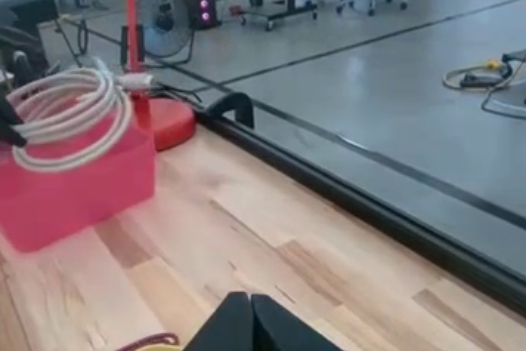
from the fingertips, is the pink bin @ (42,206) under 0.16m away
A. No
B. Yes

A. No

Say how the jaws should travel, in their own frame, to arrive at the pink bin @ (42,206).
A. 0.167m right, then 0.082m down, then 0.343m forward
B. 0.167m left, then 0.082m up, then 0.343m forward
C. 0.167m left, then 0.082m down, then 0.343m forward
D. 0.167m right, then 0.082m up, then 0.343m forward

C. 0.167m left, then 0.082m down, then 0.343m forward

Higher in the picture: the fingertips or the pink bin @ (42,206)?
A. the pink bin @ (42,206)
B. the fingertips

A. the pink bin @ (42,206)

